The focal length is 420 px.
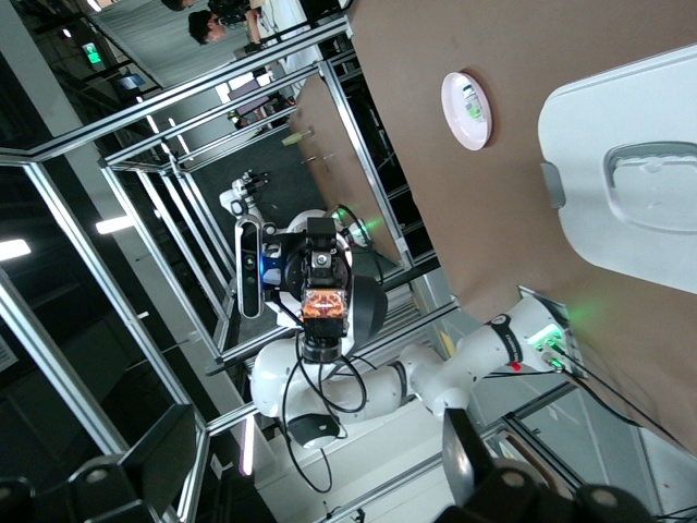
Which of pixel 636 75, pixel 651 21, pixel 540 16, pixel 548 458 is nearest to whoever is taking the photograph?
pixel 636 75

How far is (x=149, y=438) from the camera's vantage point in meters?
0.124

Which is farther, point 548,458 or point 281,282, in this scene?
point 548,458

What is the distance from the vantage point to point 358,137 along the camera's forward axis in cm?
223.9

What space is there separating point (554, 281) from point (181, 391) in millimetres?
1396

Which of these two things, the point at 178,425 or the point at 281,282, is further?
the point at 281,282

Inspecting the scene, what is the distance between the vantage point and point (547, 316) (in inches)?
41.41

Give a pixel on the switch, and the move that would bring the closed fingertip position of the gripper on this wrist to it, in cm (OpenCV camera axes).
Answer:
[326, 303], offset (-1.7, -1.5, 31.0)

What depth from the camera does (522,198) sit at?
95.0 cm

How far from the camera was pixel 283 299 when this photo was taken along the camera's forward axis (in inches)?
21.13

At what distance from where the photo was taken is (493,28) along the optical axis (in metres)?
0.774

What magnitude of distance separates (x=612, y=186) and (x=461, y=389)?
2.032ft

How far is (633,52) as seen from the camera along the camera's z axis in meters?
0.544

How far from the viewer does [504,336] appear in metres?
1.053

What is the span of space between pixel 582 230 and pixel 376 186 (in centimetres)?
181.8

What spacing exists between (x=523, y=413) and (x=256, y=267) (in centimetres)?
188.3

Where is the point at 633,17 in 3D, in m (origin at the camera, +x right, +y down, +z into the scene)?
(0.354, -0.308, 0.525)

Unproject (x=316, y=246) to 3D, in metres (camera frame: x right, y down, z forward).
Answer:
(-0.039, -0.018, 0.468)
